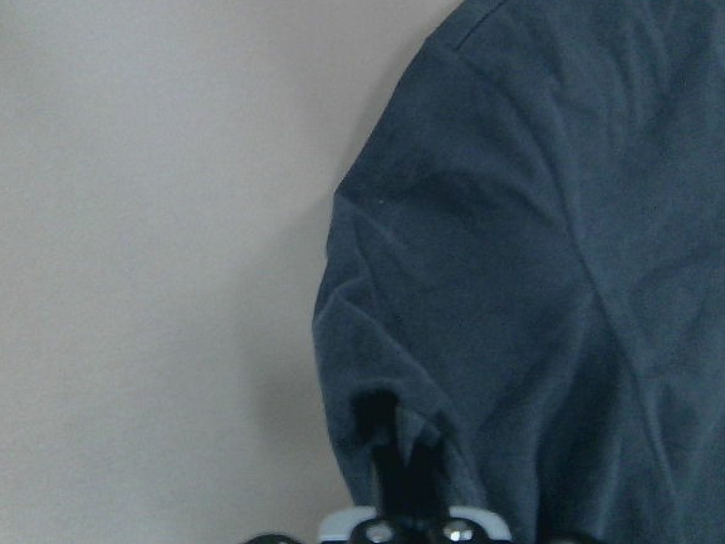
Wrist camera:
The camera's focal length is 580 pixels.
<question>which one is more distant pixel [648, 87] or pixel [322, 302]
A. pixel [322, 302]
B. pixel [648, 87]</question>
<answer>B</answer>
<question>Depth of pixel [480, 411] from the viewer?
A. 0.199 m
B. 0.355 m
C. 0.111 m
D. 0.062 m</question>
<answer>A</answer>
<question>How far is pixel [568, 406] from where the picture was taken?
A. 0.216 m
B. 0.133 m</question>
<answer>A</answer>
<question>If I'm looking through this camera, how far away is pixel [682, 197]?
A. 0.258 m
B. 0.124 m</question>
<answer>A</answer>
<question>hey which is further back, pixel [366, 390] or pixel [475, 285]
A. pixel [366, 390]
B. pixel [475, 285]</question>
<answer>B</answer>
